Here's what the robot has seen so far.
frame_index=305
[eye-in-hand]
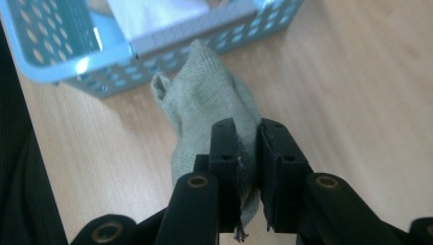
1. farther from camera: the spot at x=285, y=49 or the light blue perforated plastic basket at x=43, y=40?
The spot at x=285, y=49.
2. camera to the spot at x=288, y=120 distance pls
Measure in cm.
About 23.2 centimetres.
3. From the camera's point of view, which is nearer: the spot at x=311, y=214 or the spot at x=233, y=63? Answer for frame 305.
The spot at x=311, y=214.
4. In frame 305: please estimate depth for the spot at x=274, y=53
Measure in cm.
About 24.4 centimetres.
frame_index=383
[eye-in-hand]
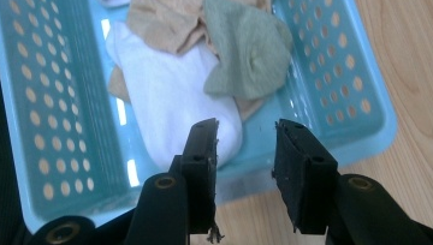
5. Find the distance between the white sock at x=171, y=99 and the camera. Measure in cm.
About 20.6 centimetres.
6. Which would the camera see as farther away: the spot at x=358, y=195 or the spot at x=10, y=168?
The spot at x=10, y=168.
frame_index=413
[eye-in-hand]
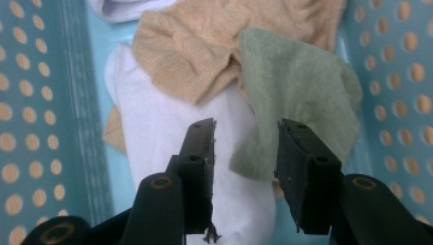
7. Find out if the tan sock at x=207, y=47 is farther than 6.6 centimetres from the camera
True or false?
True.
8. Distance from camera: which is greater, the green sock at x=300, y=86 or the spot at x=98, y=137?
The spot at x=98, y=137.
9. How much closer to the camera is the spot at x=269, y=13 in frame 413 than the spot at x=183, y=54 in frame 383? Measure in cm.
5.5 centimetres.
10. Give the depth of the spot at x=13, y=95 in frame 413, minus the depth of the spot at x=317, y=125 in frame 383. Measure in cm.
-8.7 centimetres.
